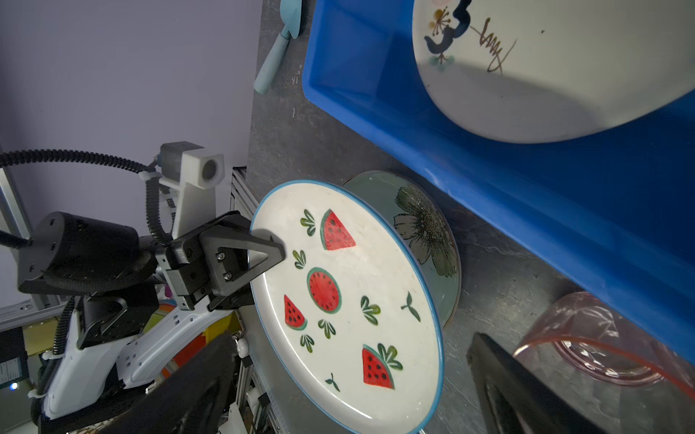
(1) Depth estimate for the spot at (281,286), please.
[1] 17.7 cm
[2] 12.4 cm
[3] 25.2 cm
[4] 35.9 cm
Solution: [3] 25.2 cm
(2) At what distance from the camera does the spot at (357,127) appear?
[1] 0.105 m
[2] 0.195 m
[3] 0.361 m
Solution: [2] 0.195 m
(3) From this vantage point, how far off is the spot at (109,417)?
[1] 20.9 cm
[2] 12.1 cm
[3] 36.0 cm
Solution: [3] 36.0 cm
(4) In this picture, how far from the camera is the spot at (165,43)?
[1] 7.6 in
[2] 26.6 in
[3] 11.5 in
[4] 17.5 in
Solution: [4] 17.5 in
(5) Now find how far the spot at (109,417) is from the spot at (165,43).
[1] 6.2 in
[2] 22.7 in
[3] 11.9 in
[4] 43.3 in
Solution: [2] 22.7 in
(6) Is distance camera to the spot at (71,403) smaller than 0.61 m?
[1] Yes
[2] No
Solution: [1] Yes
